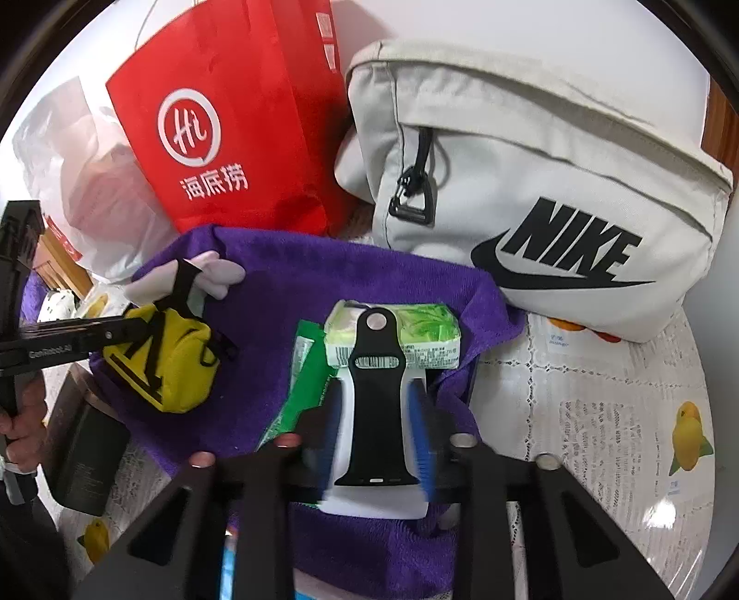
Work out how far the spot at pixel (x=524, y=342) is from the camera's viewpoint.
7.5 inches
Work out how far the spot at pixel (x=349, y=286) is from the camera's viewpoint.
9.0 inches
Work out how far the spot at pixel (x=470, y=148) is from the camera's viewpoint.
5.4 inches
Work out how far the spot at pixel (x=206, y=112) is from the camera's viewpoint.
6.4 inches
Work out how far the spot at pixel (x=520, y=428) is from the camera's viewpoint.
6.0 inches
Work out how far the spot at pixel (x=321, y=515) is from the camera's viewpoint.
4.9 inches
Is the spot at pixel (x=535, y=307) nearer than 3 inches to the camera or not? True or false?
false
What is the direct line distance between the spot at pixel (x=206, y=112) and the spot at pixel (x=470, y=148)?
8.4 inches
